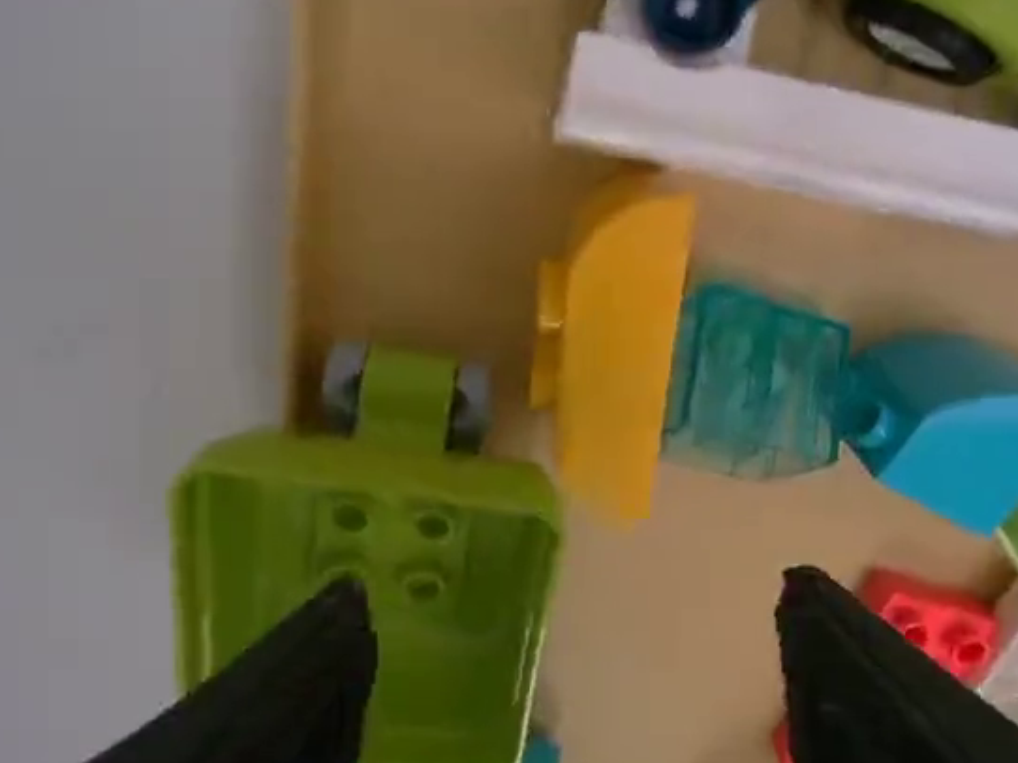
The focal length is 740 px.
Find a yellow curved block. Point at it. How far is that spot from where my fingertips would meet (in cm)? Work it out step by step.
Where the fingertips would meet: pixel (579, 611), depth ~ 9.5 cm
Yellow curved block: pixel (611, 295), depth ~ 12.9 cm
Ahead = object depth - fingertip depth = 12.9 - 9.5 = 3.4 cm
Right of the fingertips ~ 0.6 cm
Down from the fingertips ~ -4.3 cm
Total distance = sqrt(ahead**2 + right**2 + down**2) = sqrt(3.4**2 + 0.6**2 + (-4.3)**2) = 5.5 cm
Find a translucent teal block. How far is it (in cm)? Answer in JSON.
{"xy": [757, 361], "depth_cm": 15.0}
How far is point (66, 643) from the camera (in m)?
0.195
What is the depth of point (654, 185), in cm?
12.8
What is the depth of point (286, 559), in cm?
14.4
